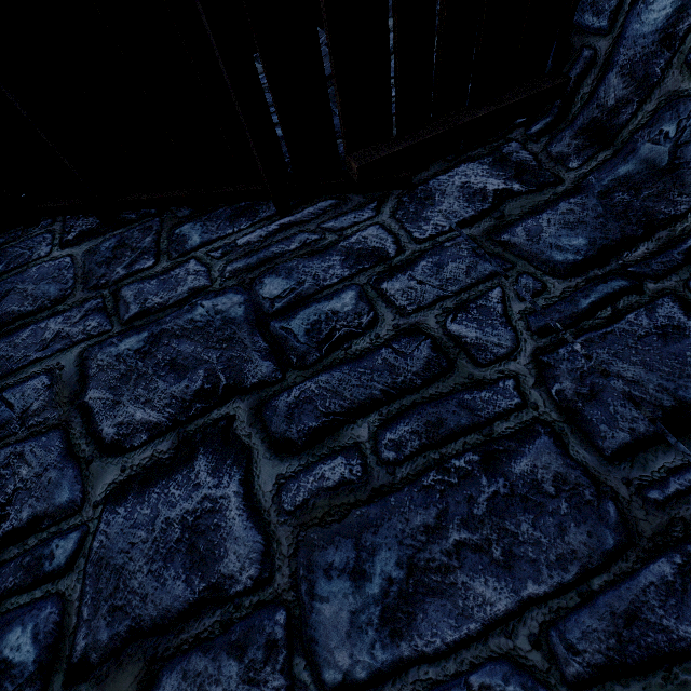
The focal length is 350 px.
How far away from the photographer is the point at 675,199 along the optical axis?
1913 millimetres

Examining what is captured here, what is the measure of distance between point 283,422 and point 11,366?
185cm

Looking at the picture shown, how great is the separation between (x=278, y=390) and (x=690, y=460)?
1742 mm

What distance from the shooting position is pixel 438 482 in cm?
143

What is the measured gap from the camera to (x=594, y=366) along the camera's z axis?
1.58m

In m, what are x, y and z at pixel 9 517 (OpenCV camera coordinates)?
(-1.59, 0.82, 1.64)

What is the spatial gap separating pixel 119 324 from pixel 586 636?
2.69 meters

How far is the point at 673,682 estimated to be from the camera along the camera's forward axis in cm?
104

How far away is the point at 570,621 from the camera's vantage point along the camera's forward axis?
45.1 inches

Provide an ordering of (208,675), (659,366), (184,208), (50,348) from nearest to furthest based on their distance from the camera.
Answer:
1. (208,675)
2. (659,366)
3. (50,348)
4. (184,208)

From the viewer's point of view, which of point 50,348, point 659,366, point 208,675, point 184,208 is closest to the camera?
point 208,675

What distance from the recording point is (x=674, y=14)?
1748mm

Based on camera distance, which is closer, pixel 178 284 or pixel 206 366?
pixel 206 366

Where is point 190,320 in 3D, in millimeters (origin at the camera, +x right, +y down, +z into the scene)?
(-949, -155, 2115)

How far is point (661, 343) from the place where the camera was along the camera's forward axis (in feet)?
5.20

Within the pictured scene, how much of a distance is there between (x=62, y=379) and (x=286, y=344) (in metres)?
1.36

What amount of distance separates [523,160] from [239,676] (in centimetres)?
317

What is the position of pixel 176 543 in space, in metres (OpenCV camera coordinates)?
(-0.71, 0.84, 1.46)

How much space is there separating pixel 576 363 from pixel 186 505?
1.88 m

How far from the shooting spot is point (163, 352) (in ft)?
6.61

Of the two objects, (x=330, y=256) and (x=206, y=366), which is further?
(x=330, y=256)

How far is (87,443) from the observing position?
70.1 inches

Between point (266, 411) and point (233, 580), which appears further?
point (266, 411)
